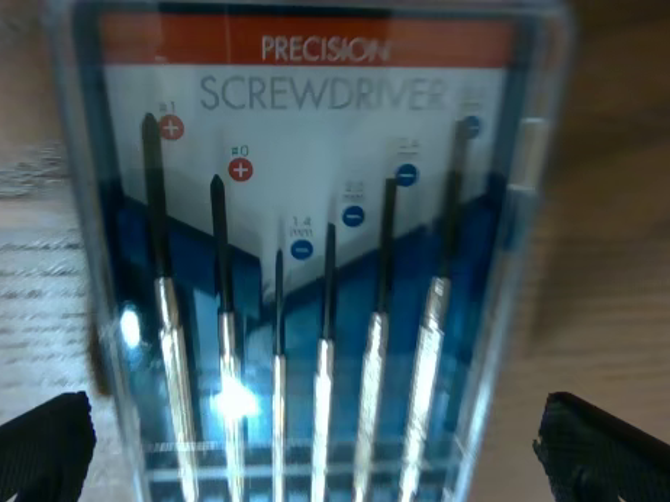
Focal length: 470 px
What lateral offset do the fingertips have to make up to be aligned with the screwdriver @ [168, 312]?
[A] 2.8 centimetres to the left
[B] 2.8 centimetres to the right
[A] 2.8 centimetres to the left
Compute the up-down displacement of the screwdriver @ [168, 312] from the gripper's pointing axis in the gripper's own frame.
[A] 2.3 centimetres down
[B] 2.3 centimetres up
[B] 2.3 centimetres up
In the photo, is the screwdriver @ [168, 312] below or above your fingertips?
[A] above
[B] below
[A] above
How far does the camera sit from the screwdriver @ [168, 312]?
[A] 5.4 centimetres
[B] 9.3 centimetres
[B] 9.3 centimetres
